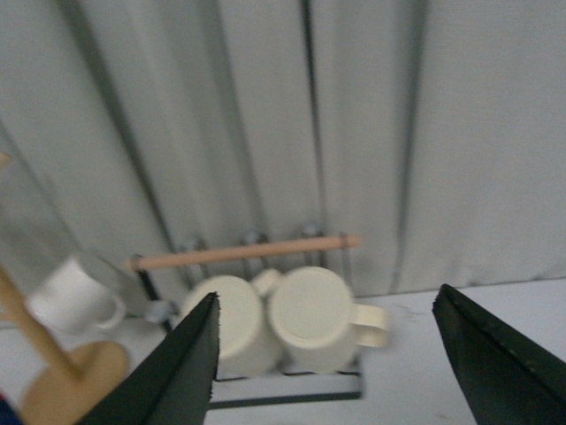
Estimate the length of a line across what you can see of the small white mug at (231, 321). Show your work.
True span ≈ 9.1 cm
Endpoints: (230, 275), (234, 372)
Span in the image = √((234 - 230)² + (372 - 275)²) = 97 px
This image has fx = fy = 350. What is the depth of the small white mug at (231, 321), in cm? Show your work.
Distance from the camera = focal length × true span / span in the image = 350 × 9.1 / 97 = 32.8 cm
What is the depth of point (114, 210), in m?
0.408
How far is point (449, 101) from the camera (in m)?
0.327
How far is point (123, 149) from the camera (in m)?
0.380
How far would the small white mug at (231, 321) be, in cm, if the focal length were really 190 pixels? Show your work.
Distance from the camera = focal length × true span / span in the image = 190 × 9.1 / 97 = 17.8 cm
